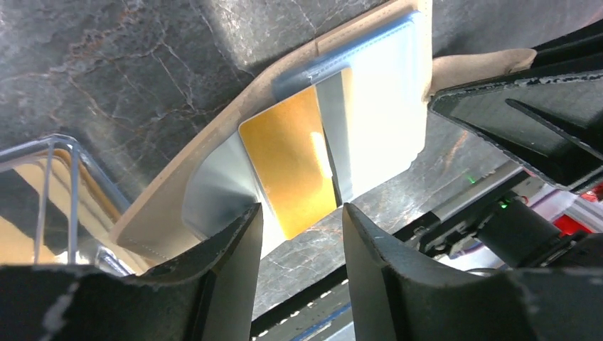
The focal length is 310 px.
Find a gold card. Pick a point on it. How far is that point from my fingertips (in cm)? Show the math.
Where the fingertips would meet: pixel (302, 209), depth ≈ 14.9 cm
Gold card: pixel (281, 133), depth ≈ 13.2 cm
Ahead = object depth - fingertip depth = 13.2 - 14.9 = -1.7 cm
Right of the fingertips ≈ -0.8 cm
Down from the fingertips ≈ -3.5 cm
Total distance = sqrt(ahead^2 + right^2 + down^2) = sqrt((-1.7)^2 + (-0.8)^2 + (-3.5)^2) = 4.0 cm
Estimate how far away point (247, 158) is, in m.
0.133
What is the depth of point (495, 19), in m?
0.167
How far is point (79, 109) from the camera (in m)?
0.099
